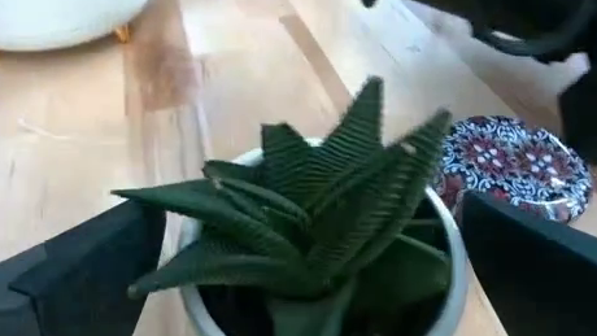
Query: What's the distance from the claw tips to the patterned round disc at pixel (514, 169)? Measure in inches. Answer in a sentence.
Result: The patterned round disc at pixel (514, 169) is 3.9 in away.
